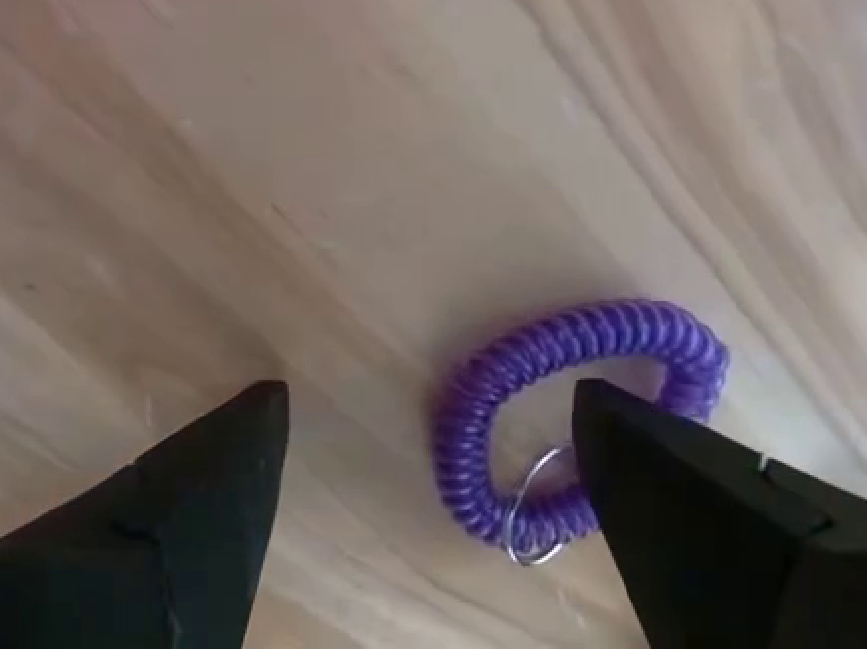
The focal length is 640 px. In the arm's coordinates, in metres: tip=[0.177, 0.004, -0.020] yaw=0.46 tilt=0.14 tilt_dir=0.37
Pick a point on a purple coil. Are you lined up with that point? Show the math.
Purple coil: pixel (618, 329)
Spot straight below the gripper: (440, 400)
Offset right in the image ≈ 0.027 m
Offset up in the image ≈ 0.014 m
Image right, in the arm's axes = (cos(yaw), sin(yaw)) = (cos(0.46), sin(0.46)) = (0.896, 0.444)
Image up, in the arm's axes = (-sin(yaw), cos(yaw)) = (-0.444, 0.896)
Move = offset right * image right + offset up * image up = 0.027 * (0.896, 0.444) + 0.014 * (-0.444, 0.896) = (0.018, 0.025) m
Target = tip + move = (0.177, 0.004) + (0.018, 0.025) = (0.195, 0.029) m
Distance to move = sqrt(0.018^2 + 0.025^2) = 0.031 m
Lined up (within 0.02 m)? 0.031 >= 0.02, so no
